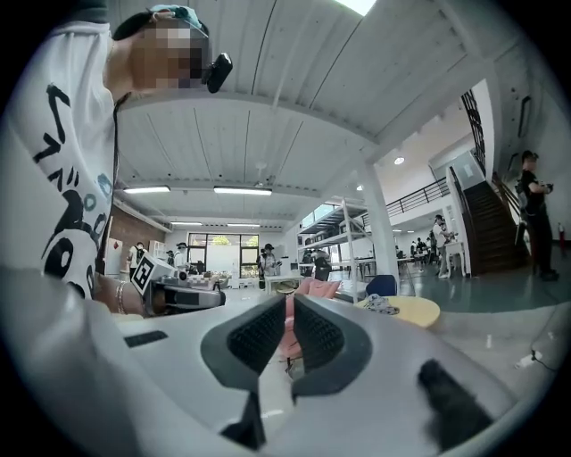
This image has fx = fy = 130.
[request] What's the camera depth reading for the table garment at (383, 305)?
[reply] I'd estimate 67 cm.
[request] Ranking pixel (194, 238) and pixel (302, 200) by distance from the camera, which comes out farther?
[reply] Pixel (194, 238), it's more distant.
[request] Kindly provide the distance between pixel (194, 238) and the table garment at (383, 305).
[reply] About 606 cm, straight-line.
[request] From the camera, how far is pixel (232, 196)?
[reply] That's 354 cm.
